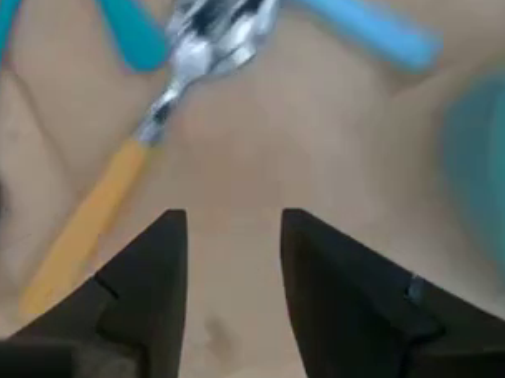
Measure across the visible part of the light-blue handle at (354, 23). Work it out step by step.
Actual size ~ 1.6 cm
Edges: (347, 36), (366, 1)
Size in the image = sqrt((366 - 347)**2 + (36 - 1)**2) = 40 px
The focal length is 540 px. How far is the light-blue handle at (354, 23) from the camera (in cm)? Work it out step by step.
Depth = focal length * actual size / size in the image = 540 * 1.6 / 40 = 21.6 cm
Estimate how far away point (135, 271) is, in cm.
7.6
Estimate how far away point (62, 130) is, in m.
0.24
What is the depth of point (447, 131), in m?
0.23
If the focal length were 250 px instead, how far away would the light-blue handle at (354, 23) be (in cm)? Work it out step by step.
Depth = focal length * actual size / size in the image = 250 * 1.6 / 40 = 10.0 cm
